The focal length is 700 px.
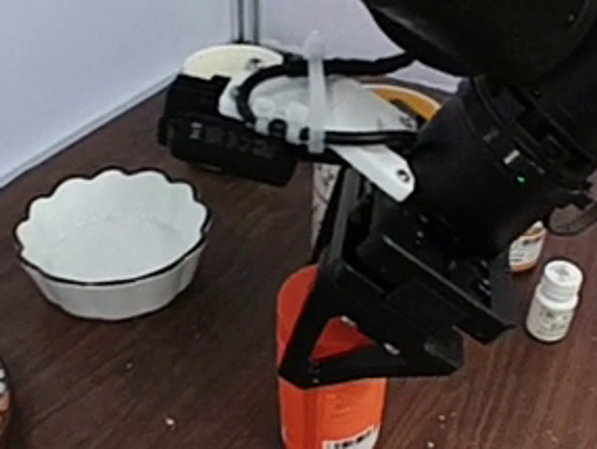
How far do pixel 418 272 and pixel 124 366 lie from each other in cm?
26.2

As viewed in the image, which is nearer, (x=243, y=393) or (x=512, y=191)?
(x=512, y=191)

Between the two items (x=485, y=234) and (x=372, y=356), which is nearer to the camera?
(x=485, y=234)

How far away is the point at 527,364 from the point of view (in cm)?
43.9

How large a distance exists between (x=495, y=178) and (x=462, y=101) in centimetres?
3.1

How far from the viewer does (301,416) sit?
337 mm

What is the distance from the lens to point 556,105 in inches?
8.25

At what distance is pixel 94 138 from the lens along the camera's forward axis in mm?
671

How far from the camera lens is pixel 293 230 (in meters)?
0.553

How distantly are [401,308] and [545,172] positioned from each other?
67mm

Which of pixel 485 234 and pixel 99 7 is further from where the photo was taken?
pixel 99 7

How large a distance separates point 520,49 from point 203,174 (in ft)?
1.507

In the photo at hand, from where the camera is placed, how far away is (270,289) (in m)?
0.496

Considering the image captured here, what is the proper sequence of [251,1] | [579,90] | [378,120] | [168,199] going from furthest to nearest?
[251,1] → [168,199] → [378,120] → [579,90]

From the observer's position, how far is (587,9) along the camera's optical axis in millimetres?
180

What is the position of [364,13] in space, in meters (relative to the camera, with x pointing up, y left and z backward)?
(0.261, -0.084, -0.844)

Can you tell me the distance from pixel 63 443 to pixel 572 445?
29.8cm

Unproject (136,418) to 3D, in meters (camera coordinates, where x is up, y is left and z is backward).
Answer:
(-0.116, 0.094, -0.398)

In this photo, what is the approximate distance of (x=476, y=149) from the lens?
0.751 feet

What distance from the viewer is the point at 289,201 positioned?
587mm

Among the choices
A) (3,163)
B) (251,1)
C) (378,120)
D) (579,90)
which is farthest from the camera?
(251,1)

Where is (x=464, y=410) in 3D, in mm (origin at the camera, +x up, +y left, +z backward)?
(-113, -101, -411)

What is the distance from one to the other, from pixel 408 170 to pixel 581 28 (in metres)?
0.085
